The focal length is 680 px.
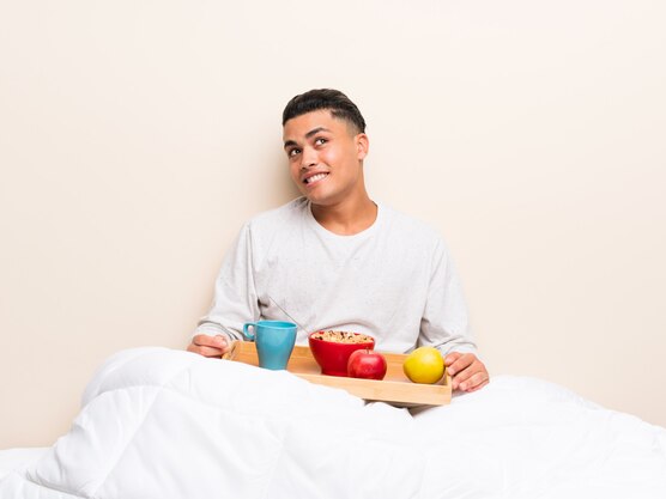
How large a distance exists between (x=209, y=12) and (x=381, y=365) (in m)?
1.14

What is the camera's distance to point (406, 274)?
1832 millimetres

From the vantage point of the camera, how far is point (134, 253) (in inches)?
76.4

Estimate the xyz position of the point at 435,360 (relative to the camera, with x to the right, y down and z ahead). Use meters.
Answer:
(0.22, 0.24, 1.47)

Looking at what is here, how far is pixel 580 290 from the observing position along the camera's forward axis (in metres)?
1.96

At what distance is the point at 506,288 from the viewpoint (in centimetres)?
197

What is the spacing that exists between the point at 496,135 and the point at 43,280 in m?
1.36

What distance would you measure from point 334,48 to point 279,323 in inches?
33.8

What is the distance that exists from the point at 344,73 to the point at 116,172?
2.33 ft

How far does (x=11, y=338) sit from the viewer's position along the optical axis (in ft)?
6.34

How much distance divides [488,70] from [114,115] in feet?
3.51

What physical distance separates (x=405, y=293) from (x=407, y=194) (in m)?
0.30

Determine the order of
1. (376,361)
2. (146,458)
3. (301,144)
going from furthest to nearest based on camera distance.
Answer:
(301,144), (376,361), (146,458)

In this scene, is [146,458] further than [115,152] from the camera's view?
No

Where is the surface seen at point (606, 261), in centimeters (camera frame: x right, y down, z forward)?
(78, 3, 196)

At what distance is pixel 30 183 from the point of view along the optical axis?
1.93 m

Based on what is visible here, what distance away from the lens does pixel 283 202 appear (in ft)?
6.49

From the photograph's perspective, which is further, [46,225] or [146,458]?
[46,225]

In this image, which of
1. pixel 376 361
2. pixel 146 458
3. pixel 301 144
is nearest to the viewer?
pixel 146 458

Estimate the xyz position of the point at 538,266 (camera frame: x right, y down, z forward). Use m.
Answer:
(0.59, 0.05, 1.96)

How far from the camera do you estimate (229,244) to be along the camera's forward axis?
6.43ft

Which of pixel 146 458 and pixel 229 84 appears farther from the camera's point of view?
pixel 229 84

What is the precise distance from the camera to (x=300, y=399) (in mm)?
1123
